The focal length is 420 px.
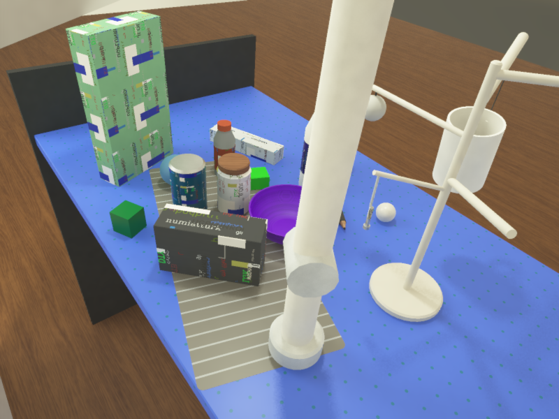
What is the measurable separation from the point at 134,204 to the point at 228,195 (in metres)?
0.174

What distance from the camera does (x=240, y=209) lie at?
0.819 meters

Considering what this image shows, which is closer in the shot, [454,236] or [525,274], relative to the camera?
[525,274]

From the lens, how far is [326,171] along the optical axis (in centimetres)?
39.4

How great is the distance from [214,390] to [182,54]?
916 millimetres

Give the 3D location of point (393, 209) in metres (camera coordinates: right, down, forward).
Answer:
(0.228, 0.001, 0.834)

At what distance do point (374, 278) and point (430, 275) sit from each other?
0.114 meters

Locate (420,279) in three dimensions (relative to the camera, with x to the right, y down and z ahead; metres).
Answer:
(0.245, 0.122, 0.718)

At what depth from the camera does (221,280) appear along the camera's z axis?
2.296 feet

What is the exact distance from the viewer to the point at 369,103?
2.024ft

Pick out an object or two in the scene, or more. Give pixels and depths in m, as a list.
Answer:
- box [254, 146]: 0.993 m
- ball [386, 212]: 0.831 m
- mug [476, 150]: 0.584 m

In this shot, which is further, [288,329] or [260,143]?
[260,143]

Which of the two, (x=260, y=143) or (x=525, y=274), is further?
(x=260, y=143)

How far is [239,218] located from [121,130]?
1.116ft

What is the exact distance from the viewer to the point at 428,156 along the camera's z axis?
103.06 inches

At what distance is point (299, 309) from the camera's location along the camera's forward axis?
52.3 cm

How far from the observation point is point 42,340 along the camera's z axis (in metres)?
1.425

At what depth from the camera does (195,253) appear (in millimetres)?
670
